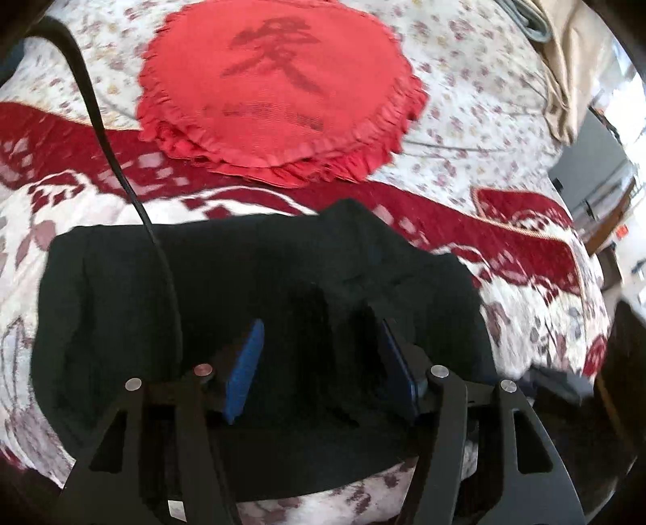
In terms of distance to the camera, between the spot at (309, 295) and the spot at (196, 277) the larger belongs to the spot at (309, 295).
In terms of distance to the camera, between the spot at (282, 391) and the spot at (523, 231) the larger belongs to the spot at (523, 231).
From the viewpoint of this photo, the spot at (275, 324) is 137 millimeters away.
